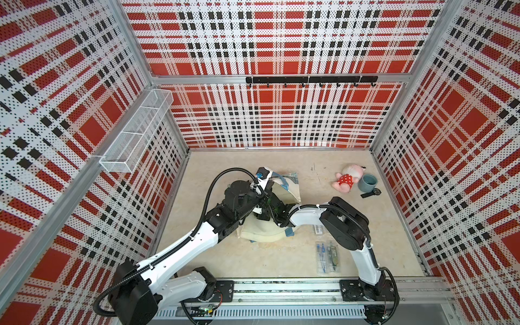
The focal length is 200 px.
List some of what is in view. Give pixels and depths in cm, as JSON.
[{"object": "clear case green compass", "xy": [332, 250], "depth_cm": 83.2}, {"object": "white wire mesh basket", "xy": [155, 107], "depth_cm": 78.6}, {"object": "pink plush toy", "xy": [350, 174], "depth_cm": 102.0}, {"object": "small black tool", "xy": [376, 191], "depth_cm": 103.1}, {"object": "teal ceramic cup", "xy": [367, 182], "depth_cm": 103.8}, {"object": "aluminium base rail", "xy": [405, 301], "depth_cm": 72.4}]
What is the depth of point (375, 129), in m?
1.16
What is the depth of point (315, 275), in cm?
79.3
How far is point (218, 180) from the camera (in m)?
0.62
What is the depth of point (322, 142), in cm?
127.6
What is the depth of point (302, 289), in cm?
76.4
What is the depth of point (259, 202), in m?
0.65
